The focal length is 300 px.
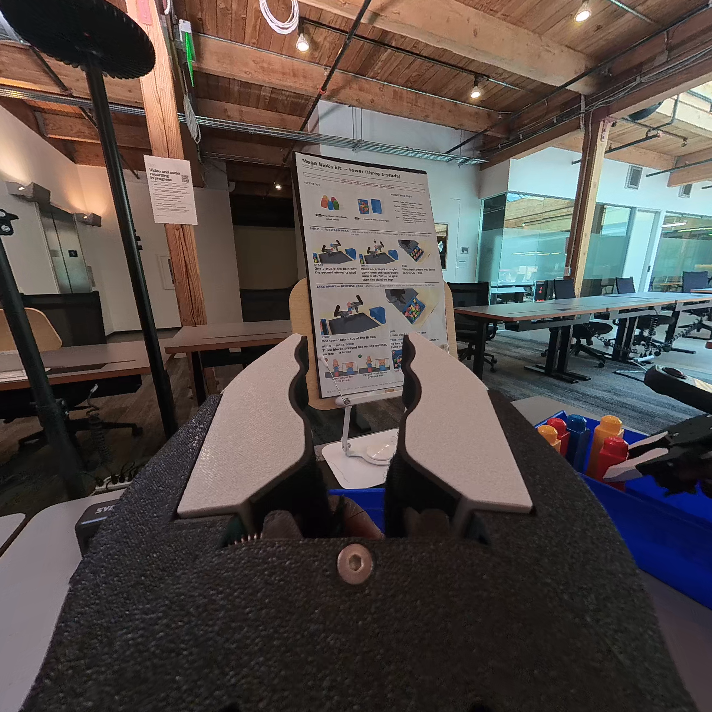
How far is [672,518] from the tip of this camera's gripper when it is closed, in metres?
0.460

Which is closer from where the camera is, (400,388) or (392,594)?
(392,594)

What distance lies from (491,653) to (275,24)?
11.629ft

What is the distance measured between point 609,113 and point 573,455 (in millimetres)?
5068

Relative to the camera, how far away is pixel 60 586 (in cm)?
37.1

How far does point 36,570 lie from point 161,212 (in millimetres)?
2436

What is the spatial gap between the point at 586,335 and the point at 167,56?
173.70 inches

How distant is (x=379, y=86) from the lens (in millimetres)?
3788

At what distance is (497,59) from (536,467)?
14.485ft

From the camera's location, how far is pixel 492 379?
3.157 meters

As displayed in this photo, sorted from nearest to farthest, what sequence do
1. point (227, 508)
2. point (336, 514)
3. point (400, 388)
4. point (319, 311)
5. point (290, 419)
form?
point (227, 508)
point (290, 419)
point (336, 514)
point (319, 311)
point (400, 388)

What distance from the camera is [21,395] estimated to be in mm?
1344

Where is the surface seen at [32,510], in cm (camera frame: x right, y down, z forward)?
(-156.8, 75.0, 144.8)

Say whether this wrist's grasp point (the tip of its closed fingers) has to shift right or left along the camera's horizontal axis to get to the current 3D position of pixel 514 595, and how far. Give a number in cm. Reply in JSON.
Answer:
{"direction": "right", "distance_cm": 2.4}

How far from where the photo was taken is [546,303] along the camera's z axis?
322.0cm

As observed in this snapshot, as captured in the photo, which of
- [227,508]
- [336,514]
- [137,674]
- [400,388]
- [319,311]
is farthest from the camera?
[400,388]

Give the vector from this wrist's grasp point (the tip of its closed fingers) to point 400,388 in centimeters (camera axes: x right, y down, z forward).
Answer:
(8.6, 7.1, 42.9)

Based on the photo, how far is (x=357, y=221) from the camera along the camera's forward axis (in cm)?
56.0

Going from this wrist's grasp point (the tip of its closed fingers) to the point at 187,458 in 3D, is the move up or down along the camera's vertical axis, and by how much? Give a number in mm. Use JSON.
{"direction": "down", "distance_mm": 34}

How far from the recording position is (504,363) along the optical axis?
367.5 cm

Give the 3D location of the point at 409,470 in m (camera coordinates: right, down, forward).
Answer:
(0.013, 0.027, 0.071)

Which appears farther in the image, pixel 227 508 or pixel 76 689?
pixel 227 508

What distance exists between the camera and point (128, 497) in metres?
0.064

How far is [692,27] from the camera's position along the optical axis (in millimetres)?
2873

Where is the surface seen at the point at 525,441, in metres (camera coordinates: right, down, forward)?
(0.043, 0.022, 0.076)

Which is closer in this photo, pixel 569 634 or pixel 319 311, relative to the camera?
pixel 569 634

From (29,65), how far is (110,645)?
530.8 cm
